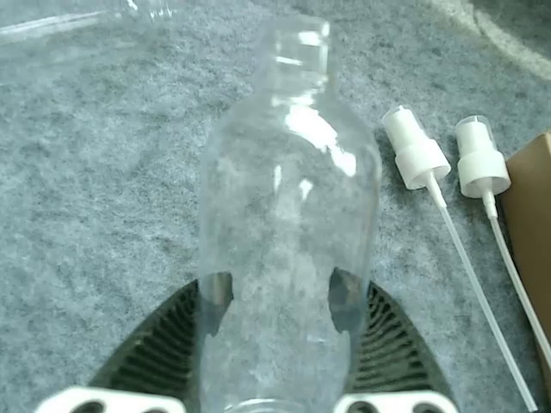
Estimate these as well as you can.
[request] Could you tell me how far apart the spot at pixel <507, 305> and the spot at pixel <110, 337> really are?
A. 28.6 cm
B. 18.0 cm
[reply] B
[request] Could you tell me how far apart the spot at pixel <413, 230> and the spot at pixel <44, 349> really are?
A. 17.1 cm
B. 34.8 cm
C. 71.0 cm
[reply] A
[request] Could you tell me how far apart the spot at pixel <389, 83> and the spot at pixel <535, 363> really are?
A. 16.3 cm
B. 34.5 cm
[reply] A
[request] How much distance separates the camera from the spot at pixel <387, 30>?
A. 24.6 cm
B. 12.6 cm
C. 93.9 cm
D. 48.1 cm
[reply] A
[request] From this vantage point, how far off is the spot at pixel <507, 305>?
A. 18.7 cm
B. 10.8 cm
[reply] A
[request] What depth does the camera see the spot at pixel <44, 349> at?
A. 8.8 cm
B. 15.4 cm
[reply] B
